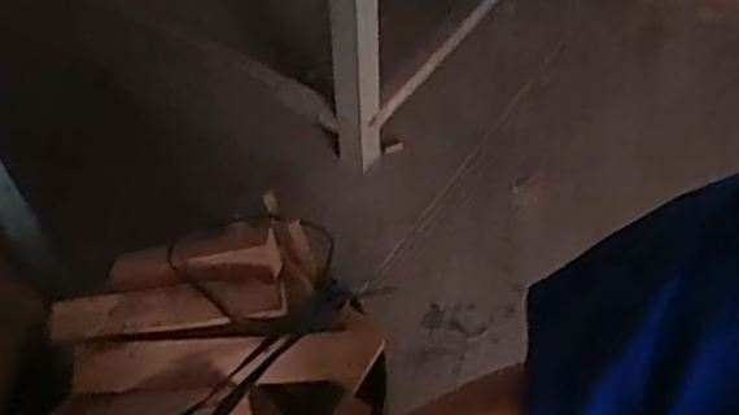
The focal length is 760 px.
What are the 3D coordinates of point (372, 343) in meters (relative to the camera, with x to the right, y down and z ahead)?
(0.005, 0.200, 1.128)

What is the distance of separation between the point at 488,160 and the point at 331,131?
0.421 metres

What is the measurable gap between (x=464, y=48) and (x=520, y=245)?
0.573 meters

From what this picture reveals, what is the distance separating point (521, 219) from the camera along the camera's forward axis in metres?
1.866

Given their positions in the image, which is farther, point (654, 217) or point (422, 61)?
point (422, 61)

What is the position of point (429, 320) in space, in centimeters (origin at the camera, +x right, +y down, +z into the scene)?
(12.8, 24.1, 162.2)

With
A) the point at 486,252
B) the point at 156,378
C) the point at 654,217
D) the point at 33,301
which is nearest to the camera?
the point at 654,217

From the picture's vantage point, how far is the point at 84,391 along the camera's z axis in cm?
101.7

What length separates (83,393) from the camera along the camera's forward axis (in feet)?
3.345

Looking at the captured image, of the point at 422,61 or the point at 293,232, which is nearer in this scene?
the point at 293,232

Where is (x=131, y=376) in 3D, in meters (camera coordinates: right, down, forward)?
(-0.319, 0.227, 1.023)

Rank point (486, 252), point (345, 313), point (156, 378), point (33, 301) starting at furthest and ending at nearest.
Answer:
point (486, 252), point (33, 301), point (345, 313), point (156, 378)

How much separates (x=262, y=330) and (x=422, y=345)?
63.9 cm

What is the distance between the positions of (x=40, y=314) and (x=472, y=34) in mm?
1294

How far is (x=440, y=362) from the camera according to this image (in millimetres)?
1632

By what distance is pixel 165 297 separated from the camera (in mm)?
1070

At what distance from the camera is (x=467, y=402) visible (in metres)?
0.486

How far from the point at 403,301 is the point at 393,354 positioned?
0.114 metres

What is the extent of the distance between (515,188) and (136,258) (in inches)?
40.06

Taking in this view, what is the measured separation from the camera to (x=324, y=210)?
1984 mm

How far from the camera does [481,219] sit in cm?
180.7

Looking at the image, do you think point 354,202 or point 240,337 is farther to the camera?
point 354,202

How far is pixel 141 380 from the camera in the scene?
1022mm
